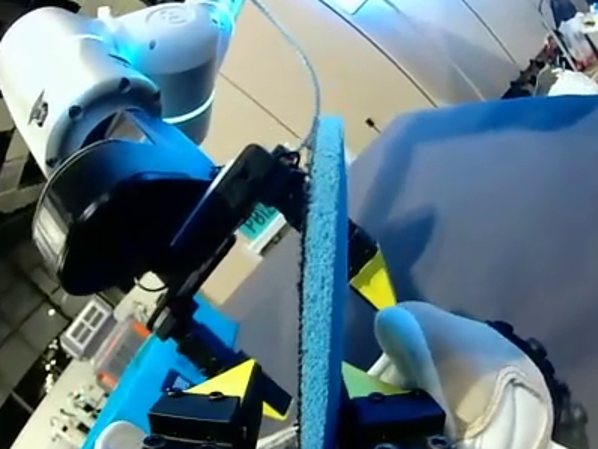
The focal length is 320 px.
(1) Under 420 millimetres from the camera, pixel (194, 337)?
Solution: Yes.
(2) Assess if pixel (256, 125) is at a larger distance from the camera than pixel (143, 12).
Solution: Yes.
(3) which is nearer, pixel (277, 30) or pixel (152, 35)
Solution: Pixel (152, 35).
